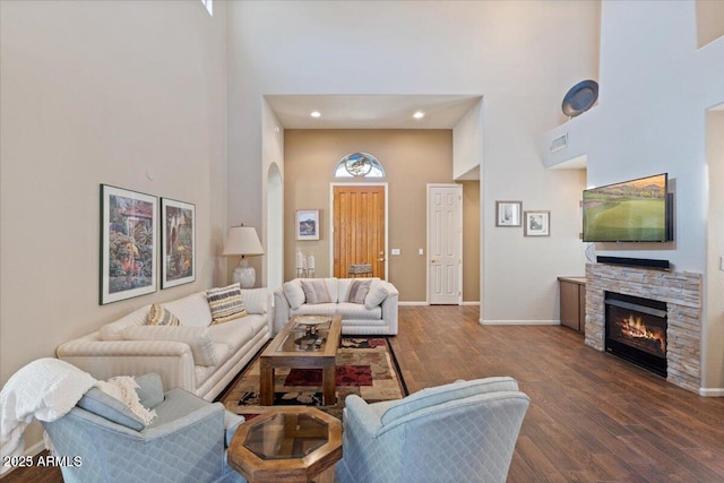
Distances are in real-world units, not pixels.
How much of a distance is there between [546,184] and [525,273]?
4.69 feet

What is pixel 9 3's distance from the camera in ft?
6.96

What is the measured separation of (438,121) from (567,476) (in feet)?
19.3

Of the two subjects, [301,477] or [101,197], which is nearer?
[301,477]

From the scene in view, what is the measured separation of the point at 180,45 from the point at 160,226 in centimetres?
215

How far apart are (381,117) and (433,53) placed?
4.42 feet

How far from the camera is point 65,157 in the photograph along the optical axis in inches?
97.7

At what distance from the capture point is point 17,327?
2152 millimetres

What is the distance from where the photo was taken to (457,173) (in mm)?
6875

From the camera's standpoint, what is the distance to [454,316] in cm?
614

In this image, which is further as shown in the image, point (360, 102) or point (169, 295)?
point (360, 102)

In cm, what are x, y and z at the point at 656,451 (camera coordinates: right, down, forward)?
(189, 135, 224)

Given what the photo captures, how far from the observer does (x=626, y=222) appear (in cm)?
378

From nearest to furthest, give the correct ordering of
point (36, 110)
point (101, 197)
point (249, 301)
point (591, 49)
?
point (36, 110) < point (101, 197) < point (249, 301) < point (591, 49)

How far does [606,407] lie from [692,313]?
1213 millimetres

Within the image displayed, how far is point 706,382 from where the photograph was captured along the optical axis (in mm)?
3014

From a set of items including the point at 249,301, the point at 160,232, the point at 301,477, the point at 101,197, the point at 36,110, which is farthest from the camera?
the point at 249,301

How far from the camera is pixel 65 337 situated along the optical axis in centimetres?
250

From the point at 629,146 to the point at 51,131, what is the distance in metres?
5.24

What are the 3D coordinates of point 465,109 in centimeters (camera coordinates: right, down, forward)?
(179, -228, 604)

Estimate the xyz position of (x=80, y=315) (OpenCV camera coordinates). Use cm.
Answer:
(-213, 56, 265)

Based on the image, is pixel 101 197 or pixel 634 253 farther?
pixel 634 253

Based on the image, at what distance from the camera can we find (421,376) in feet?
11.3
